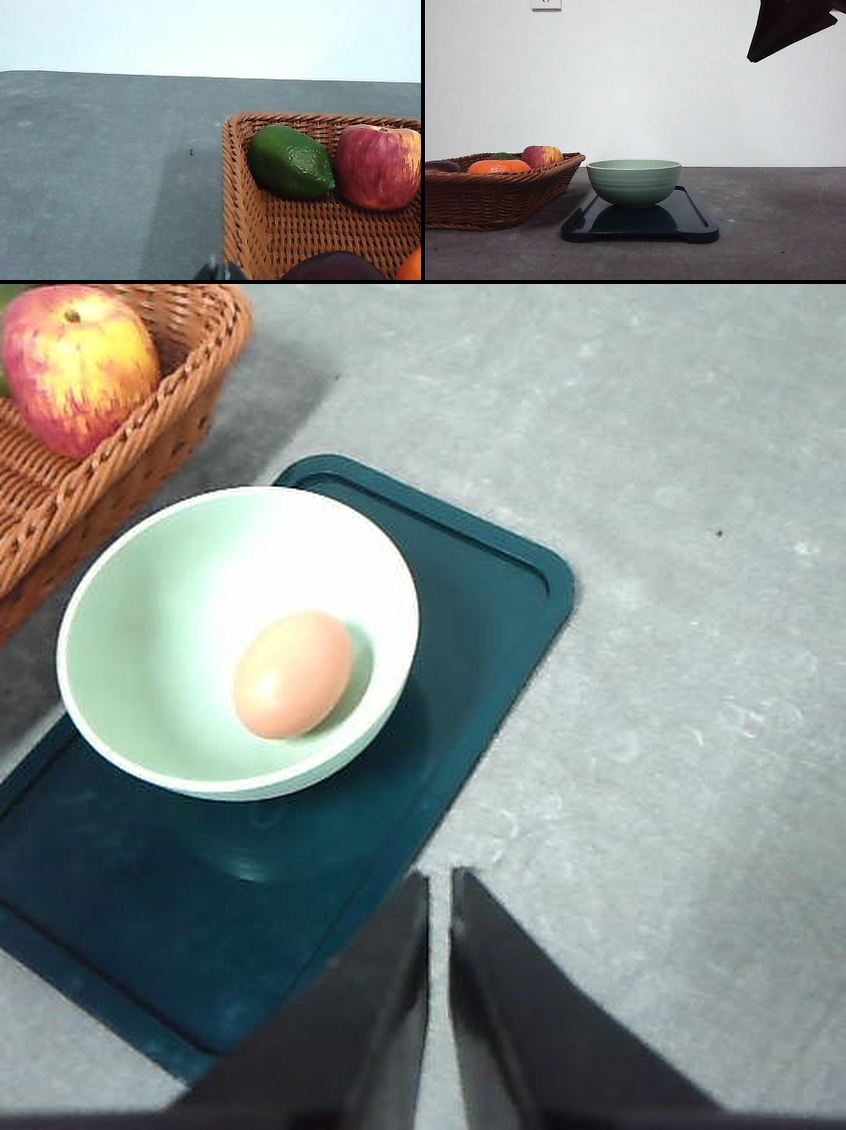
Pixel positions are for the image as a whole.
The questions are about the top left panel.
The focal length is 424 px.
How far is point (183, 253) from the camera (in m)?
0.33
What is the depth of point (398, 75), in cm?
72.0
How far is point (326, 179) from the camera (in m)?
0.35
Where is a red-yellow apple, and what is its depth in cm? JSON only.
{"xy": [379, 164], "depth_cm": 33.1}
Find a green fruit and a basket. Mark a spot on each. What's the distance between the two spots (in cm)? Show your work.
Green fruit: at (289, 161), depth ≈ 35.3 cm
Basket: at (305, 231), depth ≈ 34.0 cm
Gap across the image ≈ 5.8 cm
Depth gap = 35.3 − 34.0 = 1.3 cm
Distance = √(gap across the image² + depth gap²) = √(5.8² + 1.3²) = 5.9 cm
